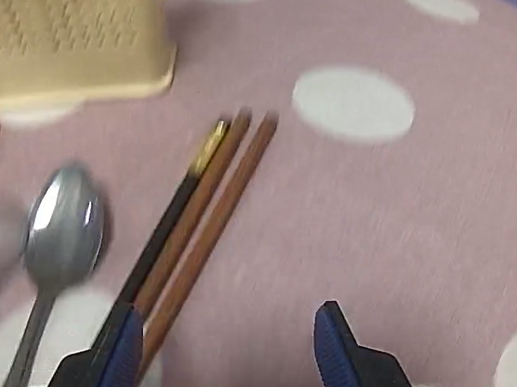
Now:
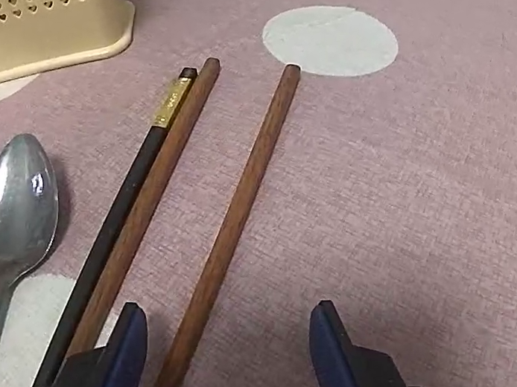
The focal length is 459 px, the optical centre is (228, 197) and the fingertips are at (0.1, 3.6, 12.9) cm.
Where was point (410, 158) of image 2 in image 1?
[414, 218]
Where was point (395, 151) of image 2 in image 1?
[401, 211]
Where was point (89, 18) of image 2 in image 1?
[136, 57]
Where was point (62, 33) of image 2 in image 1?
[109, 67]
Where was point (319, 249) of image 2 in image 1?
[326, 293]
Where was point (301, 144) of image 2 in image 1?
[319, 197]
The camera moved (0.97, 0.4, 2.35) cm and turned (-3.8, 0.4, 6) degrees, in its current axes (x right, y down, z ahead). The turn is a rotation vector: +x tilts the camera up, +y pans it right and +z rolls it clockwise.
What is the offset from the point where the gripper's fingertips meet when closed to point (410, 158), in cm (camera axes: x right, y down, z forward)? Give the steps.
Same point in image 1: (414, 218)
Lens distortion: too large to triangulate
Depth by eye ≈ 16.5 cm
Right of the camera ≈ 7.0 cm
Down from the camera ≈ -1.5 cm
Offset = (right, down, depth) - fingertips = (7.0, -1.5, 16.5) - (0.1, 3.6, 12.9) = (6.9, -5.1, 3.6) cm
Between the fingers? no
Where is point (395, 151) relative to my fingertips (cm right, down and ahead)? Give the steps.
Same point in image 1: (401, 211)
Lens distortion: too large to triangulate
Depth by eye ≈ 16.8 cm
Right of the camera ≈ 6.5 cm
Down from the camera ≈ -1.8 cm
Offset = (right, down, depth) - fingertips = (6.5, -1.8, 16.8) - (0.1, 3.6, 12.9) = (6.4, -5.4, 3.9) cm
Between the fingers? no
